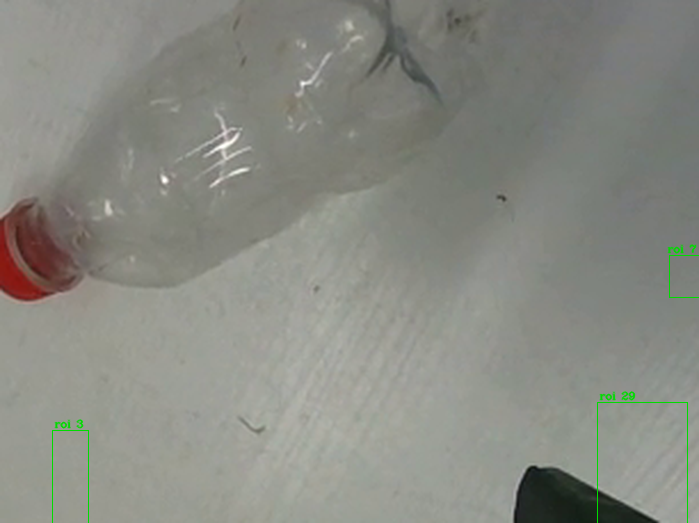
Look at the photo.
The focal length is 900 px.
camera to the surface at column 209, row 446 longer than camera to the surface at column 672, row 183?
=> Yes.
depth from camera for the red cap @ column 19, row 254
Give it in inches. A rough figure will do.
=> 11
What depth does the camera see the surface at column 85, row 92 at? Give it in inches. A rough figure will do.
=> 12
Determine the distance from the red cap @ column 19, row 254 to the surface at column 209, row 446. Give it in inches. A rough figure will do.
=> 4
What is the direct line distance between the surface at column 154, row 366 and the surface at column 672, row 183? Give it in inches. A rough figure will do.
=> 7
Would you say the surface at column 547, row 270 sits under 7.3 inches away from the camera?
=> No.
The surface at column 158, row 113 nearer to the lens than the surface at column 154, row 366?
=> Yes.
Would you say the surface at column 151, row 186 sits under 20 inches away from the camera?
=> Yes.
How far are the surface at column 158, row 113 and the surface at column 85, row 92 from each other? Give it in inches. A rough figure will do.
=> 3
